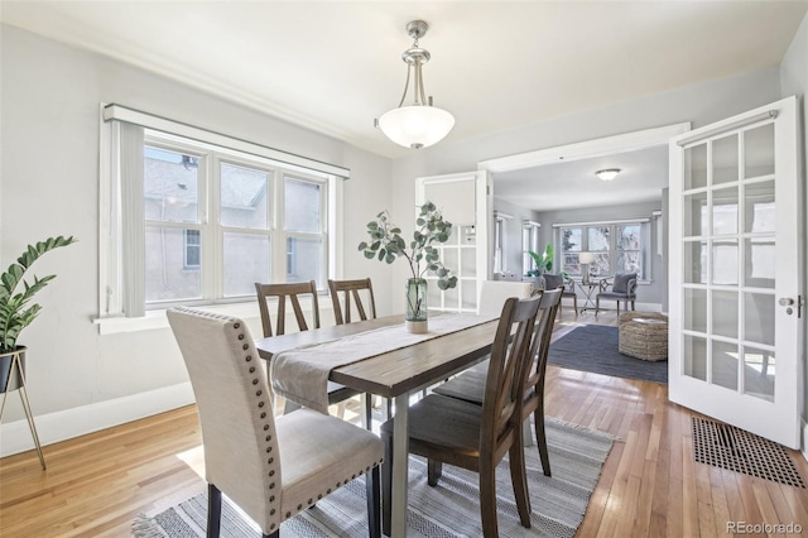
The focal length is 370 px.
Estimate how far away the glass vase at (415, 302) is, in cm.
197.9
